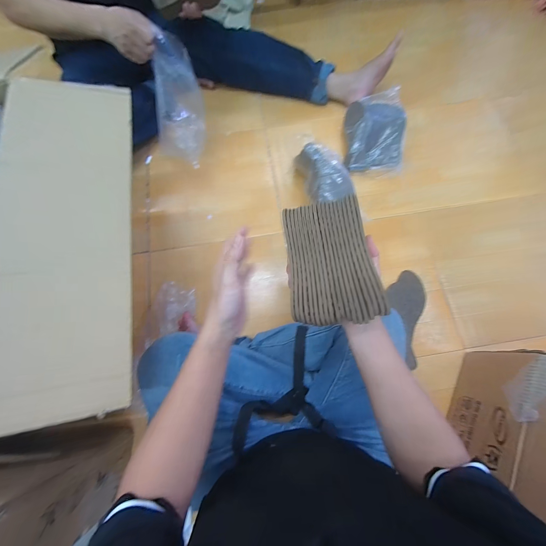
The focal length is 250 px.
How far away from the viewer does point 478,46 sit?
94.7 cm

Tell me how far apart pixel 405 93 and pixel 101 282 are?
1.121 m

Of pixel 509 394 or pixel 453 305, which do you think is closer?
pixel 509 394

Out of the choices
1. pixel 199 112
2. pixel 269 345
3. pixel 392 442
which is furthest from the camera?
pixel 199 112

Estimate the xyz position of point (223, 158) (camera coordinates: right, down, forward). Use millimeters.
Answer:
(-156, -359, 771)

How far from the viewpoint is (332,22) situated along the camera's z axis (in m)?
1.039

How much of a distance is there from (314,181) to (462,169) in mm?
500

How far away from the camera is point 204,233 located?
741 mm

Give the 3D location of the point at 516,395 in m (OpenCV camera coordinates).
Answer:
(0.447, 0.225, 0.452)

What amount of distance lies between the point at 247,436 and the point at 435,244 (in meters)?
0.671

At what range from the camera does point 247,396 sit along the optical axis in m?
0.483

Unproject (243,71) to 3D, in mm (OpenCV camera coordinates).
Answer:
(-99, -686, 841)

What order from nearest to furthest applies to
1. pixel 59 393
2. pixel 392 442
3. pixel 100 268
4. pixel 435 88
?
pixel 392 442 < pixel 59 393 < pixel 100 268 < pixel 435 88

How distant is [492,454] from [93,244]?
2.663 ft

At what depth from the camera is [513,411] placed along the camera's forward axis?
0.443 metres

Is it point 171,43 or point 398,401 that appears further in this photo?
point 171,43

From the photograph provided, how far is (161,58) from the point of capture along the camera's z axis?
2.009 ft

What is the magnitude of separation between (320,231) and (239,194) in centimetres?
46.4

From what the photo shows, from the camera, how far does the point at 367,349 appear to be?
0.333 metres

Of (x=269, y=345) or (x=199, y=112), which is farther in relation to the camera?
(x=199, y=112)

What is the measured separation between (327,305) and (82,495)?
0.532m

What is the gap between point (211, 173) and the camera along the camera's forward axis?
765 mm

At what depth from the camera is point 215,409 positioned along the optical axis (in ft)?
1.015
